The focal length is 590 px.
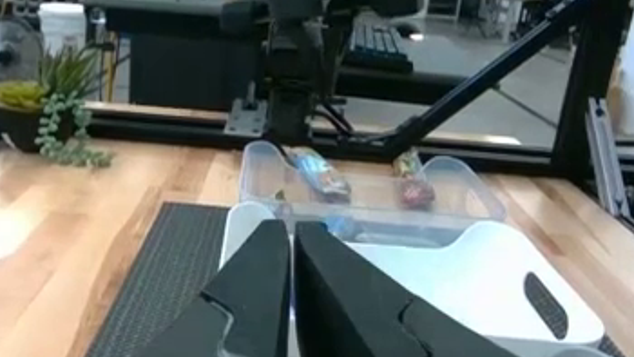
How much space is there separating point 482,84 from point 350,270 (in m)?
0.732

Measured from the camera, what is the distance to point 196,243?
1.701 ft

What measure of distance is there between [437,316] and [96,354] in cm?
35.7

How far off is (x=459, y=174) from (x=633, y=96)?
9.448 feet

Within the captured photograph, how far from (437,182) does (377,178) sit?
6.4 cm

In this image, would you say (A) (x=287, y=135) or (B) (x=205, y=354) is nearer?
(B) (x=205, y=354)

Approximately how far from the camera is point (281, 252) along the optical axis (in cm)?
9.0

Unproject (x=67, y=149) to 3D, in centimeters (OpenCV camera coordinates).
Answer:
(-30.8, -3.5, 68.9)

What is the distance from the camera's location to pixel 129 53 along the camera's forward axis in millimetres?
1277

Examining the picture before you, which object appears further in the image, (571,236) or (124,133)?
(124,133)

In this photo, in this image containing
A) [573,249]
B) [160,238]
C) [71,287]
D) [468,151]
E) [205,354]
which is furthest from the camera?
[468,151]

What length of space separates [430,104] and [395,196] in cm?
32.7

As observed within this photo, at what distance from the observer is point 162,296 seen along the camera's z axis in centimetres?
44.2

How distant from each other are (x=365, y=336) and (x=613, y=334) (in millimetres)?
511

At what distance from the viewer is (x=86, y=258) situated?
48.6 centimetres

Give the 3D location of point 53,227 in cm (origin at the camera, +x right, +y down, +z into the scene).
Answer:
(-24.9, 4.7, 52.8)

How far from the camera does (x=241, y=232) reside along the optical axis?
38.2 centimetres

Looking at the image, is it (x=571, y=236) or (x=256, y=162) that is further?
(x=571, y=236)

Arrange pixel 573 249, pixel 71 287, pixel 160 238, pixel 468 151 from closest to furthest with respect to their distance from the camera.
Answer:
1. pixel 71 287
2. pixel 160 238
3. pixel 573 249
4. pixel 468 151

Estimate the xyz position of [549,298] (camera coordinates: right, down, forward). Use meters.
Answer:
(0.139, 0.072, 0.382)

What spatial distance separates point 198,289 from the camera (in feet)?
1.497

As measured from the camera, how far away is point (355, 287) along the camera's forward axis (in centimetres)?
8.0

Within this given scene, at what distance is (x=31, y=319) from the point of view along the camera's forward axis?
0.404m
